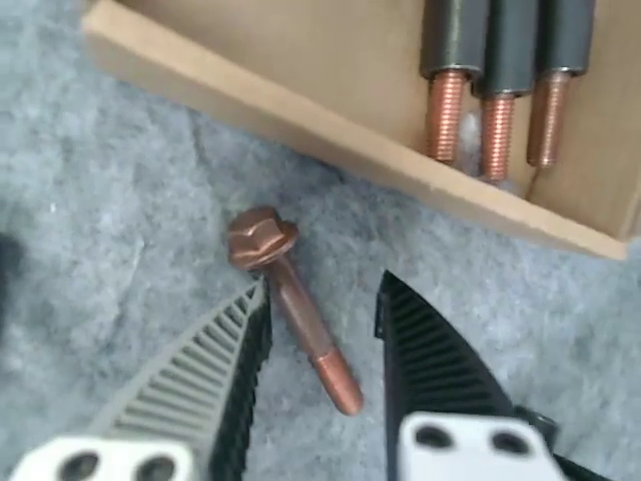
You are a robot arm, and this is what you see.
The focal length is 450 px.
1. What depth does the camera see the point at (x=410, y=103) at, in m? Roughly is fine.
About 0.14 meters from the camera.
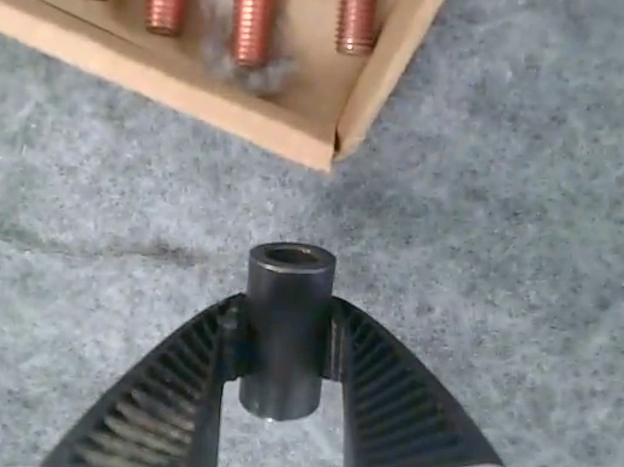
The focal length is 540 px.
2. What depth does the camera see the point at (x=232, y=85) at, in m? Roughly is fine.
About 0.14 meters from the camera.
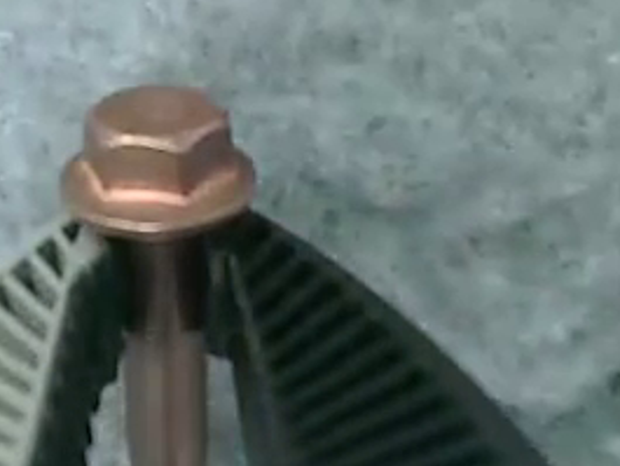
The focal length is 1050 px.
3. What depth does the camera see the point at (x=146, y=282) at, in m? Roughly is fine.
About 0.12 meters from the camera.
